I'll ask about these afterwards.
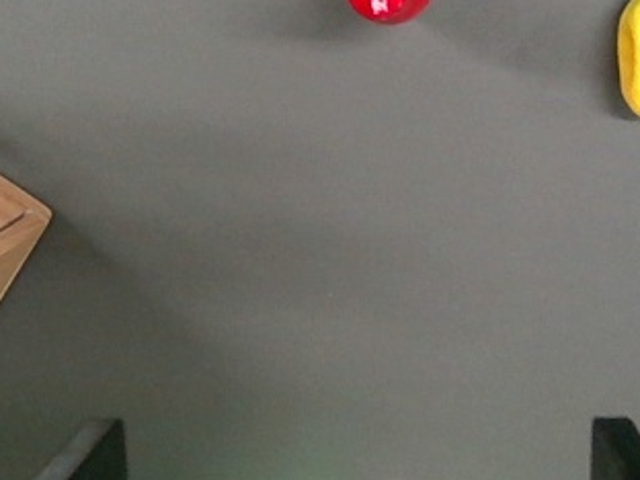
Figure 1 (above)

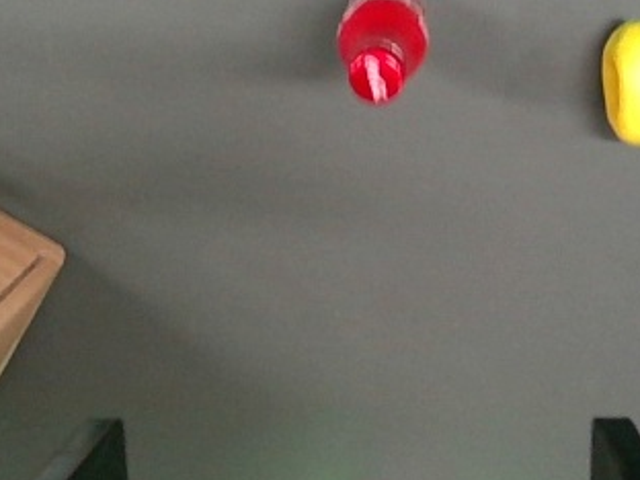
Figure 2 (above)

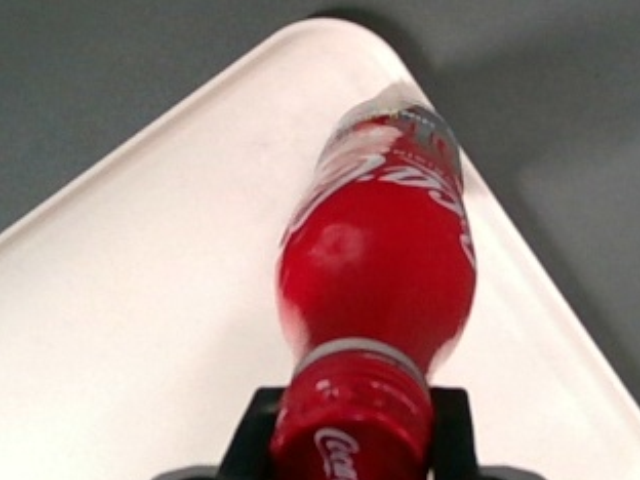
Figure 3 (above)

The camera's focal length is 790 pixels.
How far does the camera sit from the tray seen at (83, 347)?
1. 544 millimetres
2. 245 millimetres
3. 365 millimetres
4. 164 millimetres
3
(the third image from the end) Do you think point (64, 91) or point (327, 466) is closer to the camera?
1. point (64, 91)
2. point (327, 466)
1
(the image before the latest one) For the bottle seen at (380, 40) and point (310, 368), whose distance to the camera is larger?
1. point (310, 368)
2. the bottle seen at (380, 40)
1
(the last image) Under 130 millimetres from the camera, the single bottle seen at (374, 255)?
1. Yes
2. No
2
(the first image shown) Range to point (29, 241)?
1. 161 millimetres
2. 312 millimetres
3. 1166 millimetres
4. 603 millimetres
4
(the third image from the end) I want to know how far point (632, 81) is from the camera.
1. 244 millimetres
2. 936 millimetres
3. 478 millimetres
3
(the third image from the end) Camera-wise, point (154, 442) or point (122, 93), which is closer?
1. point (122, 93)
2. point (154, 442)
1
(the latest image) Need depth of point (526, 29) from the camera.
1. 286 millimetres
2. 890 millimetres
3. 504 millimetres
1
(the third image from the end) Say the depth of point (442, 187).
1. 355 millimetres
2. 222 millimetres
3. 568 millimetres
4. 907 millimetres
3
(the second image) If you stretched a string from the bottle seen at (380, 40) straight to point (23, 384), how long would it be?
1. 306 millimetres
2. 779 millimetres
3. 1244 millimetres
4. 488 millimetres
4
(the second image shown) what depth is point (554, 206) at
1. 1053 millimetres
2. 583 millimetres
2
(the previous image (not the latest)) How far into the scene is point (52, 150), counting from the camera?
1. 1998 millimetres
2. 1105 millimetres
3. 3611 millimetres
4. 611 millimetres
4
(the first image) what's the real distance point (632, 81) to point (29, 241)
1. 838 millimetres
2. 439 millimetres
2
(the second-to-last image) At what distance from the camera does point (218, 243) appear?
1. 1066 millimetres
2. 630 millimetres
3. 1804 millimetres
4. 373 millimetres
2
